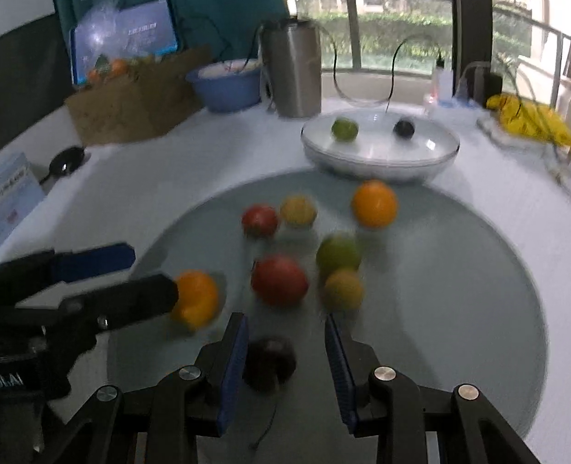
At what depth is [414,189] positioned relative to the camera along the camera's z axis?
246 mm

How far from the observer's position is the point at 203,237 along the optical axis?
23.5 cm

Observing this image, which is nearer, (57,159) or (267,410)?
(267,410)

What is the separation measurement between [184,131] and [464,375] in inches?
19.68

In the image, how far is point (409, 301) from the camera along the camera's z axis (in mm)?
161

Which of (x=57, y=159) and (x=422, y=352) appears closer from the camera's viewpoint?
(x=422, y=352)

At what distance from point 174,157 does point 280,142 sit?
153mm

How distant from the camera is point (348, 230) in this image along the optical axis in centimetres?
21.7

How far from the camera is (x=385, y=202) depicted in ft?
0.642

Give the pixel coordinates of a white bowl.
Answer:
[382,159]

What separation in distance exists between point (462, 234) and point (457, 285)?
0.054m

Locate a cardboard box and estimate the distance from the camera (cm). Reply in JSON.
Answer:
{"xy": [133, 97], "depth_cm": 38.8}

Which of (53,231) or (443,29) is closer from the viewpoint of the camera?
(53,231)

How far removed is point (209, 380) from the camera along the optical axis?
0.239 feet

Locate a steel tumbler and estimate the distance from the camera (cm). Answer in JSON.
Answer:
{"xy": [292, 70], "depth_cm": 36.9}

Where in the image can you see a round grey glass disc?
(450, 294)

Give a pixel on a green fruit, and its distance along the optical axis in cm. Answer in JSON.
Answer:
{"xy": [344, 128], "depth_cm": 31.2}

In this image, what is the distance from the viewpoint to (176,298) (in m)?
0.120

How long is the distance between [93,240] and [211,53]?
1.670 ft

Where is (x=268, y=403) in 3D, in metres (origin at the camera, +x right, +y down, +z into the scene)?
(-0.009, 0.089, 0.128)

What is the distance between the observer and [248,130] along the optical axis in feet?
1.357

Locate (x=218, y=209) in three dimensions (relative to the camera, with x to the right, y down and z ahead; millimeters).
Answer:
(-63, -22, 262)

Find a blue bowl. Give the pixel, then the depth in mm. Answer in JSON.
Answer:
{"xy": [225, 84], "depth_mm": 429}
